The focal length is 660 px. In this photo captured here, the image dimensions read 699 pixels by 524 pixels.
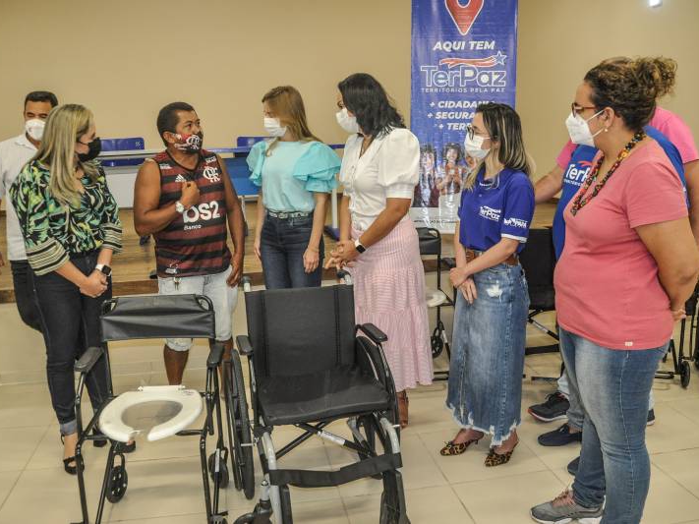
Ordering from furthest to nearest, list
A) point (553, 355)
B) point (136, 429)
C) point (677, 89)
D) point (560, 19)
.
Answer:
point (560, 19) → point (677, 89) → point (553, 355) → point (136, 429)

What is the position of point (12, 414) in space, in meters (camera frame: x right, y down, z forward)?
(-1.88, 0.85, 3.64)

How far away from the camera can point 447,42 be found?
4.81m

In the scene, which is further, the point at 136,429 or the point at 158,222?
the point at 158,222

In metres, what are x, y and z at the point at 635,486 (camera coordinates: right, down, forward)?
(0.90, 0.71, 2.11)

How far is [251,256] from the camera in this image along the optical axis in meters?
5.47

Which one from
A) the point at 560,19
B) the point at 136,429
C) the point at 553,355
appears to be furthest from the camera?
the point at 560,19

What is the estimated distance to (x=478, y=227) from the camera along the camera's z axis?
2.79m

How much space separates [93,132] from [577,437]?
2631 millimetres

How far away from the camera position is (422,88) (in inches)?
193

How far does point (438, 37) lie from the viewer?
4.80 meters

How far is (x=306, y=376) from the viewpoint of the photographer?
268 cm

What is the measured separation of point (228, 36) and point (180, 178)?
18.5 ft

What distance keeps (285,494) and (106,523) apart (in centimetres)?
95

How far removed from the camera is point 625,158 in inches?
74.8

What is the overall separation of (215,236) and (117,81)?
5.75m

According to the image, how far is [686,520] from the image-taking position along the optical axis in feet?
8.42

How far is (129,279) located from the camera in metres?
4.56

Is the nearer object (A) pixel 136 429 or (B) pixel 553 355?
(A) pixel 136 429

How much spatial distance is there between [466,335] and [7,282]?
11.0ft

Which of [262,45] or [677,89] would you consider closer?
[677,89]

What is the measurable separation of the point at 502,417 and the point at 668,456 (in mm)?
823

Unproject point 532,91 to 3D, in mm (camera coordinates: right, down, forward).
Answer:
(2232, -2078, 8132)
